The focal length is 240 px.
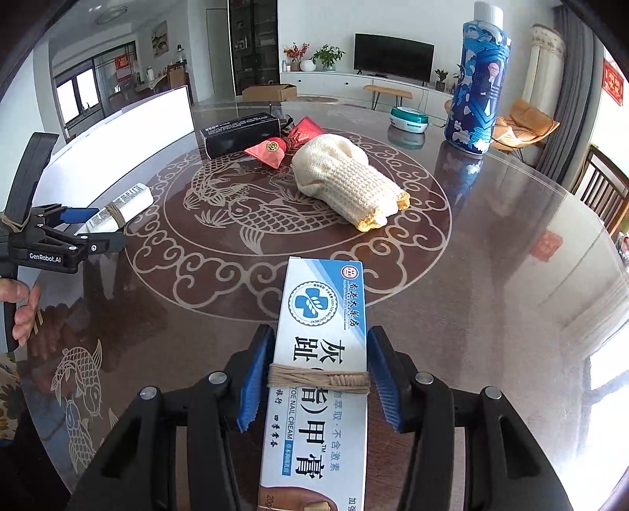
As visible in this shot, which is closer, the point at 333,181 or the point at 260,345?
the point at 260,345

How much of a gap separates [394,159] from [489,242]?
15.6 cm

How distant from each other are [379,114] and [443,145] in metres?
0.17

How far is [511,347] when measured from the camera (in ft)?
0.38

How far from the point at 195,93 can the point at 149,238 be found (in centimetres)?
483.5

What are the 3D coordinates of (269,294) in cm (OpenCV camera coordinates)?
(-3.0, 1.5, 14.5)

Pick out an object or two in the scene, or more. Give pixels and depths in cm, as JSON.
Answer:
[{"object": "teal-and-white case", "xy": [409, 118], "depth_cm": 33.1}, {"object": "blue-and-white nail cream box", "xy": [326, 342], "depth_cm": 10.1}, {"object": "tall blue patterned canister", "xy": [476, 90], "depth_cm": 23.0}]

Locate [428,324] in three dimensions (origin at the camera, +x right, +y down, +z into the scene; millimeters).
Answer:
(66, 32, 132)

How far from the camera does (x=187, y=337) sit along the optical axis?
0.410 ft

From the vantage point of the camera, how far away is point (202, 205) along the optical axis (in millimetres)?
205

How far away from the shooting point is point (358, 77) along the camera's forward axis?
2010mm

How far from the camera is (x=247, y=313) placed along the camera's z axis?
0.14 m

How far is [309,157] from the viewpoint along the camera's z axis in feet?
0.61

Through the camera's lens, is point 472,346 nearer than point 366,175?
Yes

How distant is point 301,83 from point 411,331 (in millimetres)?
3209

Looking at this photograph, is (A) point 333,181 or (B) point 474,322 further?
(A) point 333,181

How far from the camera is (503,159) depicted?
32.9 cm

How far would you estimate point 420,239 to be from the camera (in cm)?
17.7
